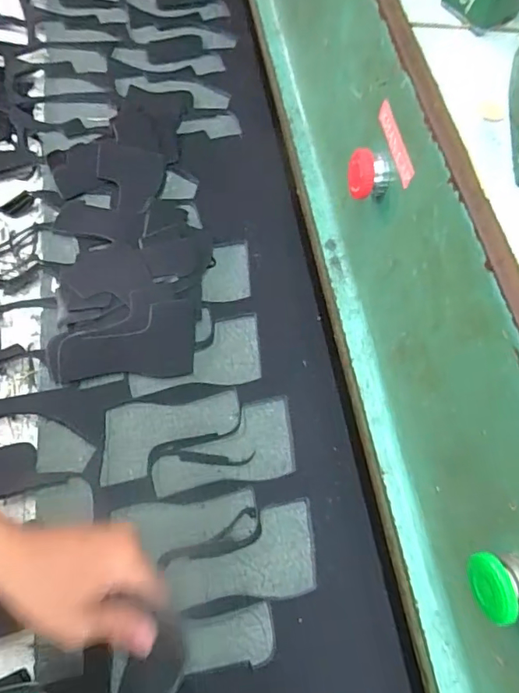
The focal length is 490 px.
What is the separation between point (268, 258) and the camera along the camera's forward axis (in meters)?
0.628

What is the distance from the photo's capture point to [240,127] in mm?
726

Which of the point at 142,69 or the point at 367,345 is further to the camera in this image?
the point at 142,69

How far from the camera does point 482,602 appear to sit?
11.71 inches

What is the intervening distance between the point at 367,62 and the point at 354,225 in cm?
14.6

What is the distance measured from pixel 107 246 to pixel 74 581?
40.1cm

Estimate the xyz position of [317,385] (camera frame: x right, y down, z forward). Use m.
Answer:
(0.065, 0.045, 0.558)

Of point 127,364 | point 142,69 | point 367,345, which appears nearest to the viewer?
point 367,345

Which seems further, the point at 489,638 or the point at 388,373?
the point at 388,373

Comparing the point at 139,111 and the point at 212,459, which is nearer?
the point at 212,459

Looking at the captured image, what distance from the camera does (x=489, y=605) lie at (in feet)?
0.963

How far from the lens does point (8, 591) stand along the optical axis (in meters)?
0.336

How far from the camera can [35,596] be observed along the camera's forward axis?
337 millimetres

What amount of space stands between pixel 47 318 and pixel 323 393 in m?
0.335

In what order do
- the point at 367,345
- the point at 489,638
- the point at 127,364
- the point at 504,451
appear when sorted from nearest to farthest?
the point at 504,451 → the point at 489,638 → the point at 367,345 → the point at 127,364

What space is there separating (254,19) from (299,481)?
717 millimetres

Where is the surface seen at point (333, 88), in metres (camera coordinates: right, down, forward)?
(0.076, -0.265, 0.517)

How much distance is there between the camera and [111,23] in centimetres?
80.7

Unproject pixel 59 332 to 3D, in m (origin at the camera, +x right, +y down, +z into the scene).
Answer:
(-0.233, -0.016, 0.565)

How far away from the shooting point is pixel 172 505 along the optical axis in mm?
503

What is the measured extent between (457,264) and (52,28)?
2.698 ft

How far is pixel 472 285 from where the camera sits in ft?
1.037

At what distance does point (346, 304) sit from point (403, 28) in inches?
9.29
